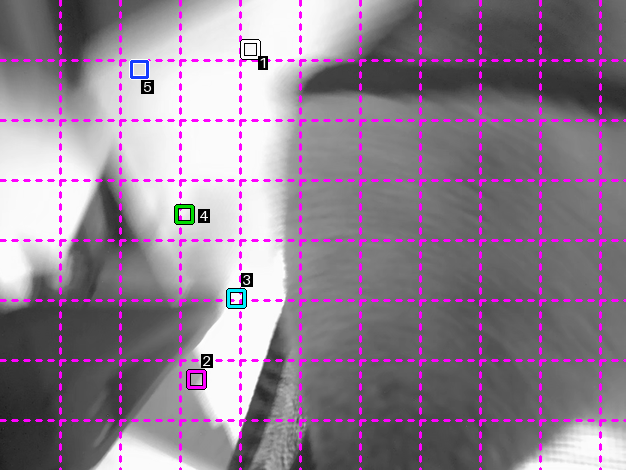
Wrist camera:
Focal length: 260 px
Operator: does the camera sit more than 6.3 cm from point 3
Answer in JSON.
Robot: {"answer": true}
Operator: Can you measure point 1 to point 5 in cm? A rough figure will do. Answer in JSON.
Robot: {"answer_cm": 6}
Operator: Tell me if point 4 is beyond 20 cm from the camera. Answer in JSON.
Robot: {"answer": false}
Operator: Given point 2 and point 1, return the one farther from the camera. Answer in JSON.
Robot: {"answer": "point 2"}
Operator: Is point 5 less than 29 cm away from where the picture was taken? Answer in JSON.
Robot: {"answer": true}
